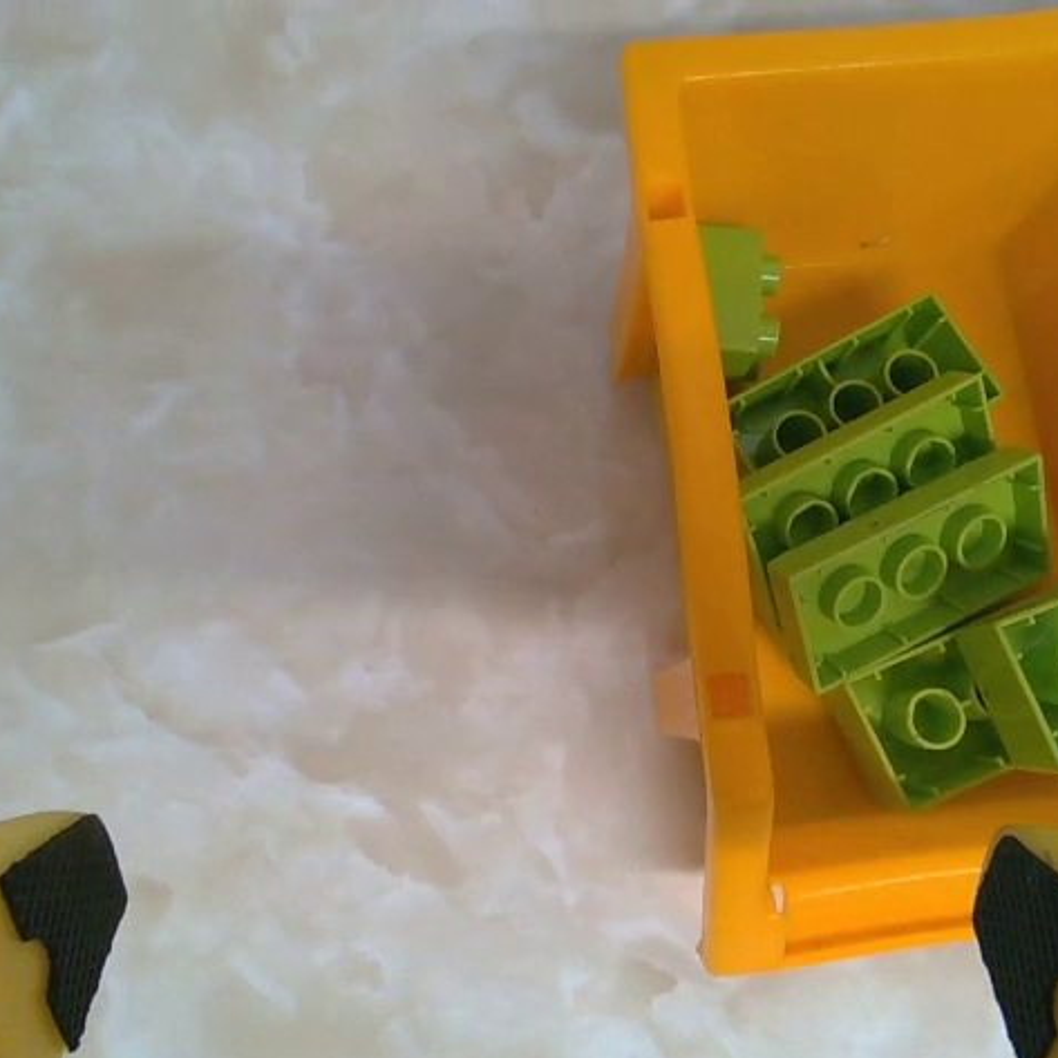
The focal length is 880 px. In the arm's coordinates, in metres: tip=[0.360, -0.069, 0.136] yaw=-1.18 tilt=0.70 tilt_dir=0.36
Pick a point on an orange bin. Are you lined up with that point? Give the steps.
Orange bin: at (1052, 168)
Going straight down, the gripper lands at: (530, 806)
Gap right in the image ≈ 0.119 m
Gap up in the image ≈ 0.145 m
Image right, in the arm's axes = (cos(yaw), sin(yaw)) = (cos(-1.18), sin(-1.18)) = (0.381, -0.925)
Image up, in the arm's axes = (-sin(yaw), cos(yaw)) = (0.925, 0.381)
Move = gap right × image right + gap up × image up = 0.119 × (0.381, -0.925) + 0.145 × (0.925, 0.381) = (0.179, -0.055) m
New position = tip + move = (0.360, -0.069) + (0.179, -0.055) = (0.539, -0.124) m
Distance to move = √(0.179² + (-0.055)²) = 0.187 m
Lined up (within 0.02 m)? 0.187 ≥ 0.02, so no
